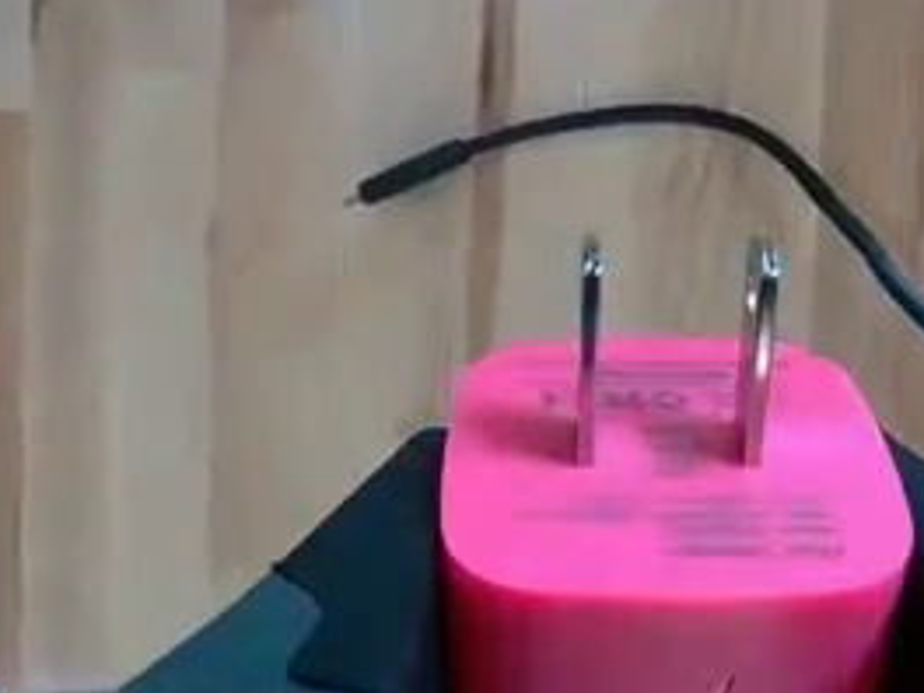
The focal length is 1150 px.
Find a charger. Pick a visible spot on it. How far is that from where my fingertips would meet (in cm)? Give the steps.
Where the fingertips would meet: pixel (679, 488), depth ≈ 10.9 cm
Charger: pixel (673, 572), depth ≈ 7.5 cm
Forward = object depth - fingertip depth = 7.5 - 10.9 = -3.4 cm
Right of the fingertips ≈ -0.4 cm
Down from the fingertips ≈ 0.0 cm
Distance = √(forward² + right² + down²) = √((-3.4)² + (-0.4)² + 0.0²) = 3.4 cm
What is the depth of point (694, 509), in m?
0.08
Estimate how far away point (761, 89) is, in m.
0.24
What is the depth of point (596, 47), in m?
0.26
